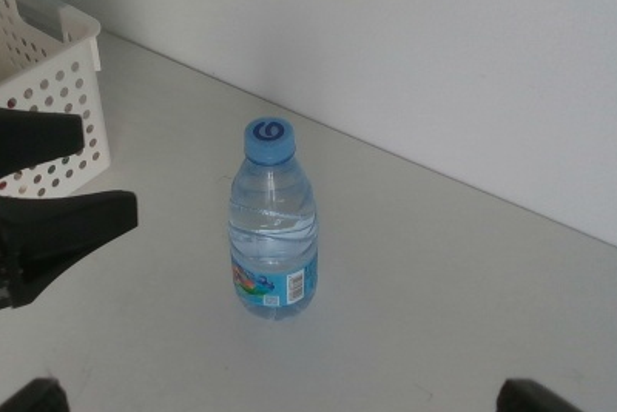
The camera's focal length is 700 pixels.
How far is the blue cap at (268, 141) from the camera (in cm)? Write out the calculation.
Real span ~ 3.0 cm
Opposite edges: (246, 141), (293, 141)
Span in the image = 293 - 246 = 47 px
Distance from the camera = focal length * real span / span in the image = 700 * 3.0 / 47 = 44.7 cm
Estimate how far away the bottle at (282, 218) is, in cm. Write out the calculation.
Real span ~ 6.1 cm
Opposite edges: (229, 218), (316, 218)
Span in the image = 316 - 229 = 87 px
Distance from the camera = focal length * real span / span in the image = 700 * 6.1 / 87 = 49.1 cm
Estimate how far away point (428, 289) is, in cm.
56.1
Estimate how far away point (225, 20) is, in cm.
70.2
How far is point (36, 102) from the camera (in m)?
0.55
